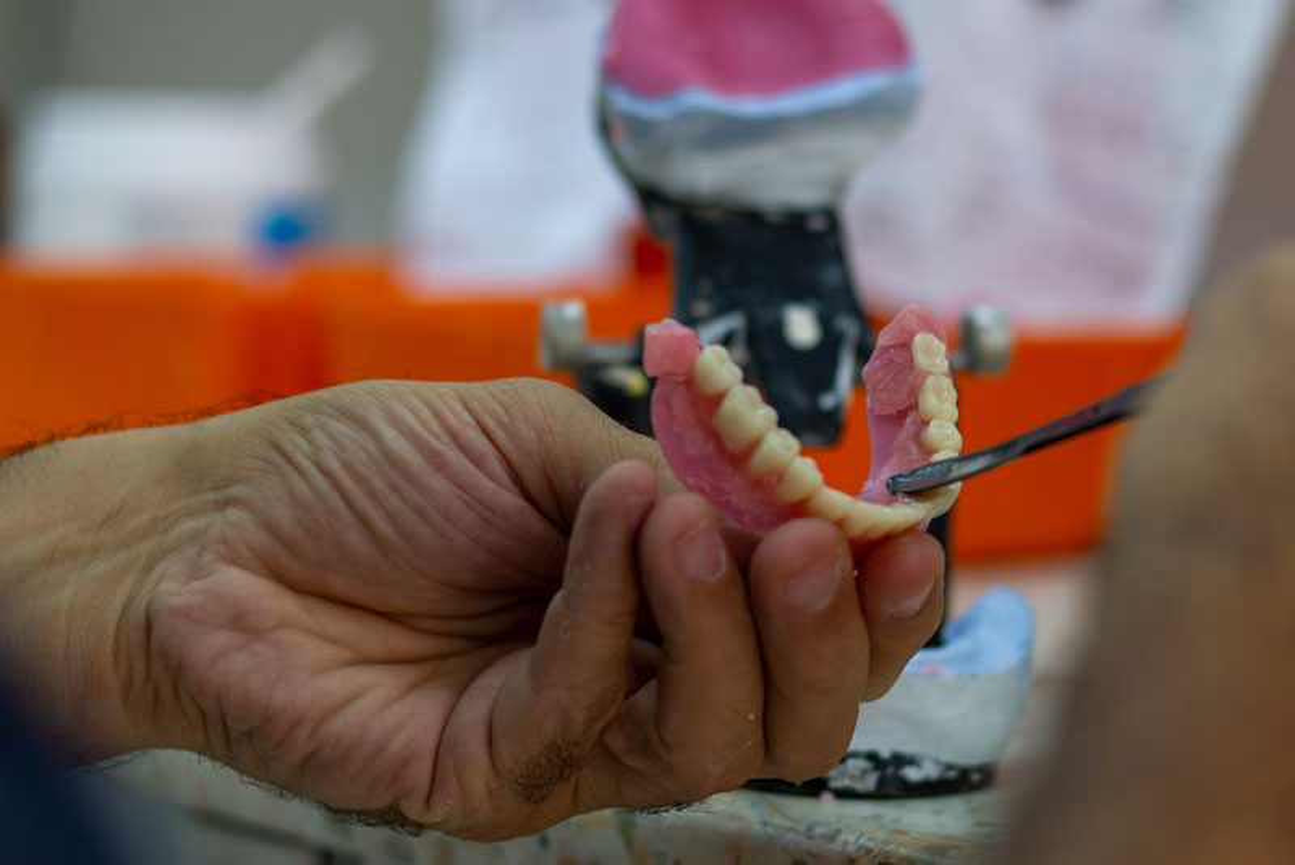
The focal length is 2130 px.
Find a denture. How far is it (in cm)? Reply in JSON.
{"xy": [774, 459], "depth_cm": 41.0}
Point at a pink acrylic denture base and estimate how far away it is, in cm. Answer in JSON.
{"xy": [732, 472], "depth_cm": 42.2}
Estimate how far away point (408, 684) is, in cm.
47.6
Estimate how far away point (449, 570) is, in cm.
47.5
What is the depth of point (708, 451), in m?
0.42
